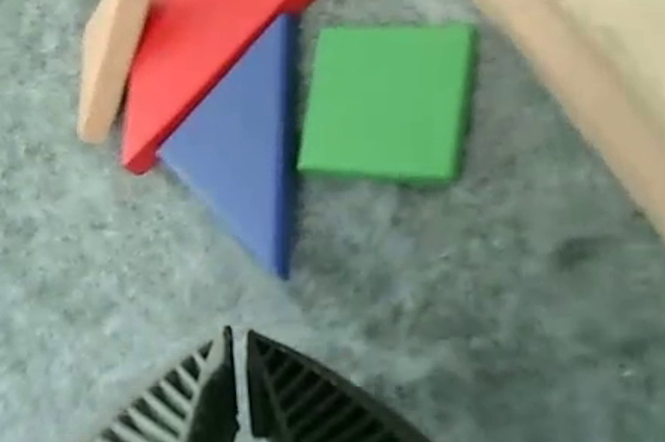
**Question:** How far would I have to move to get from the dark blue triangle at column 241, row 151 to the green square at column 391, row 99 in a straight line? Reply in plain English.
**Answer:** It's about 4cm.

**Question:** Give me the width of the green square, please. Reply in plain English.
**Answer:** About 4cm, judging by the image.

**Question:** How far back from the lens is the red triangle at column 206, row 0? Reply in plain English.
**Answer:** Somewhere near 17cm.

